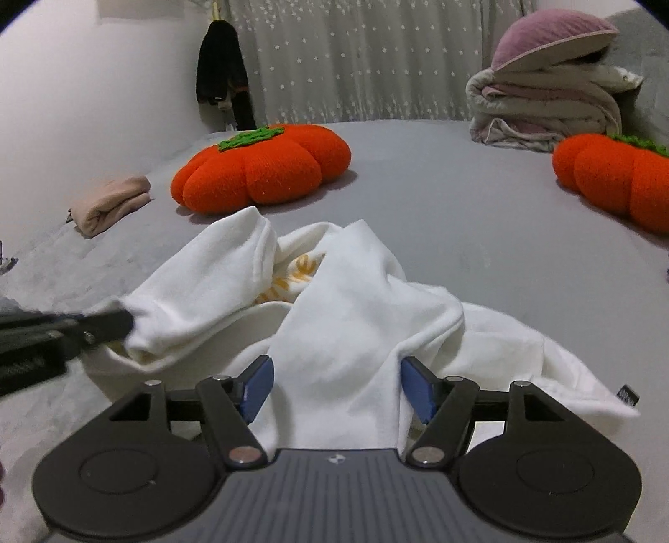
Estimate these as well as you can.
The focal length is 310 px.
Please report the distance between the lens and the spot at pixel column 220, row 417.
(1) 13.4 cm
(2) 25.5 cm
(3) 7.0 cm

(3) 7.0 cm

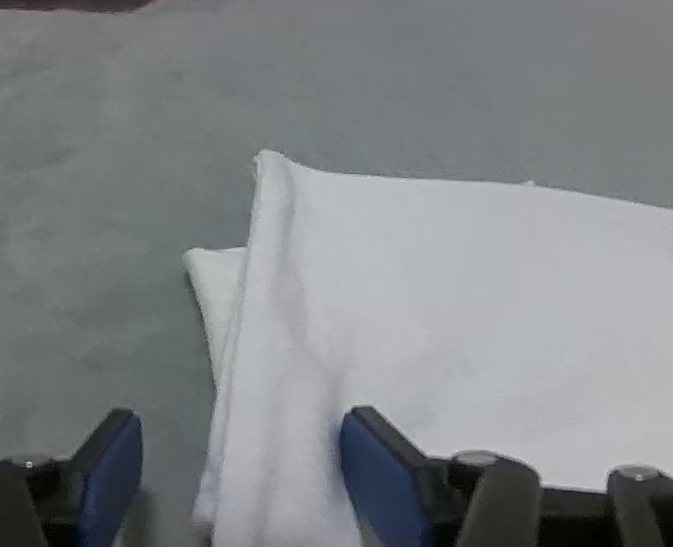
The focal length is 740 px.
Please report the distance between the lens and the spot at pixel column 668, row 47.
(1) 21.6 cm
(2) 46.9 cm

(2) 46.9 cm

